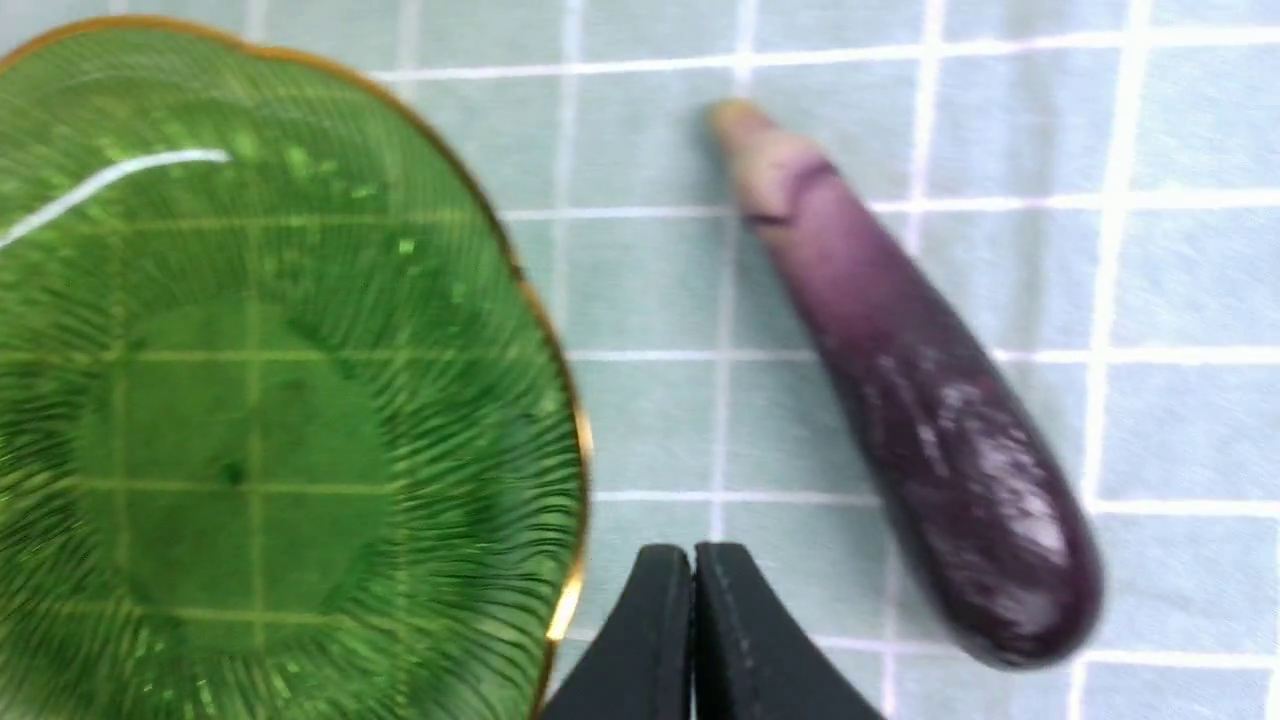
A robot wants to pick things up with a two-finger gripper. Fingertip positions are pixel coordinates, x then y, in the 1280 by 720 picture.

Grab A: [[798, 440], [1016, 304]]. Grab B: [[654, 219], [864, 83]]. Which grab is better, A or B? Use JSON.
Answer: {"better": "A", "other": "slips"}

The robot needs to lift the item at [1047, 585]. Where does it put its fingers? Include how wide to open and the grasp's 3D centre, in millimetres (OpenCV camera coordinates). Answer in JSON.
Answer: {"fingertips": [[796, 419], [1022, 317]], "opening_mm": 60, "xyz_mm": [61, -2, 226]}

